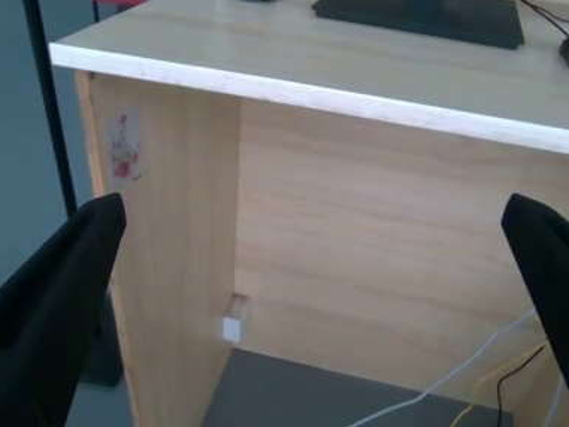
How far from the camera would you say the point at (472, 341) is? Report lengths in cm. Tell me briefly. The point at (472, 341) appears at a camera distance of 106.0 centimeters.
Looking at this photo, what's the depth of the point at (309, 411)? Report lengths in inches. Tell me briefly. From where the picture was taken, the point at (309, 411) is about 44.1 inches away.
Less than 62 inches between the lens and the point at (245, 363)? Yes
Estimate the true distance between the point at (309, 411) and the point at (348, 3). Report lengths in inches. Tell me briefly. The point at (309, 411) and the point at (348, 3) sit about 35.4 inches from each other.
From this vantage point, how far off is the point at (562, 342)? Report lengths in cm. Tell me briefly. From where the picture was taken, the point at (562, 342) is about 10.3 centimeters away.
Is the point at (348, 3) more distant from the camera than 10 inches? Yes
